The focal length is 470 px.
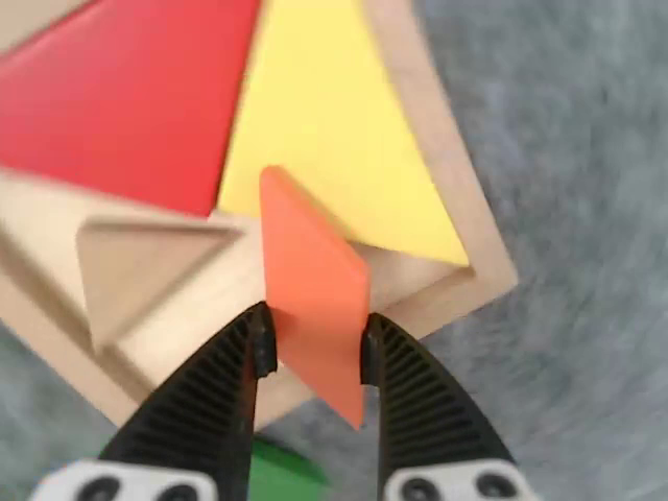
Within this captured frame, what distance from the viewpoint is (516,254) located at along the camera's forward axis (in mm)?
146

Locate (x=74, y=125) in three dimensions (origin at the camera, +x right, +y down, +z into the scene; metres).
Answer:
(-0.059, -0.027, 0.103)

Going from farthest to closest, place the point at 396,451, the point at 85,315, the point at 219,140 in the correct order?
1. the point at 85,315
2. the point at 219,140
3. the point at 396,451

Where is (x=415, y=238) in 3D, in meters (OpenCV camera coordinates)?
(0.019, -0.003, 0.127)

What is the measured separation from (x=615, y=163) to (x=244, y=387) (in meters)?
0.121

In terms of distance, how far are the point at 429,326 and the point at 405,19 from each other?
0.272 ft

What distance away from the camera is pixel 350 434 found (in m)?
0.165

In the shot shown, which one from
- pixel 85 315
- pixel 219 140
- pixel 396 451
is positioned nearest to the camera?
pixel 396 451

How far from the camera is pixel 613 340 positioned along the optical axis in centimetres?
16.5

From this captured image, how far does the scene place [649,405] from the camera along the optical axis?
18.1 centimetres

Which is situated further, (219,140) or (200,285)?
(200,285)

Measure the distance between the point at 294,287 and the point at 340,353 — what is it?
0.83 inches

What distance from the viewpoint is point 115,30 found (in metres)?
0.096

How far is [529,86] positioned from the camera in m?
0.125

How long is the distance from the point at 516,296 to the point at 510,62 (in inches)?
2.81

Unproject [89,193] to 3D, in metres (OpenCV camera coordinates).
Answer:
(-0.063, -0.014, 0.117)

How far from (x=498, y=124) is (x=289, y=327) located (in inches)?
3.10

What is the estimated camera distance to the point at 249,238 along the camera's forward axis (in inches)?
5.08

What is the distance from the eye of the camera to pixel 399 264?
135 millimetres

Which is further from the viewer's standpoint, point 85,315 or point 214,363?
point 85,315

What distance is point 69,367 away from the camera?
13.2 cm

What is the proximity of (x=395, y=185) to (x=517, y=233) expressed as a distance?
47mm

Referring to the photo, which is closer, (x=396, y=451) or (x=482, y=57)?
(x=396, y=451)
